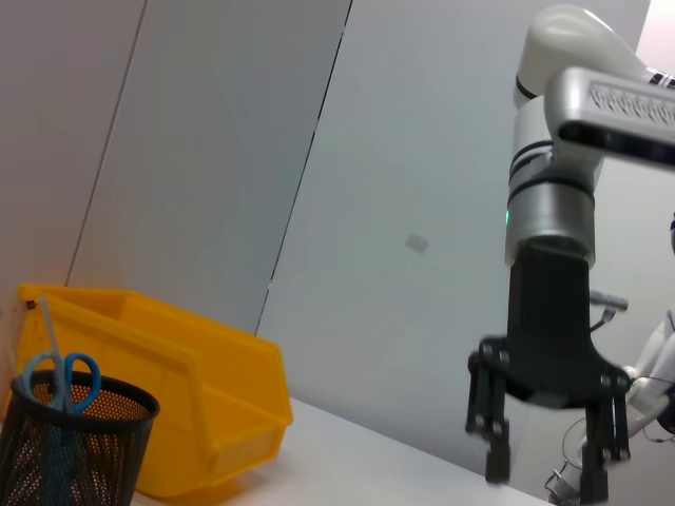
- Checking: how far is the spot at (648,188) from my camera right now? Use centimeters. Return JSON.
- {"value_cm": 238.0}
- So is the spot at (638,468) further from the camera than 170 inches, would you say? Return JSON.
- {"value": false}
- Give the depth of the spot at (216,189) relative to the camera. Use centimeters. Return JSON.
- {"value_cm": 77.3}
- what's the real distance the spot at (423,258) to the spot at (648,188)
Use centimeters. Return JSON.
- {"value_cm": 182.3}
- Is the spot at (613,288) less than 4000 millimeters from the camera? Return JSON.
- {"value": true}
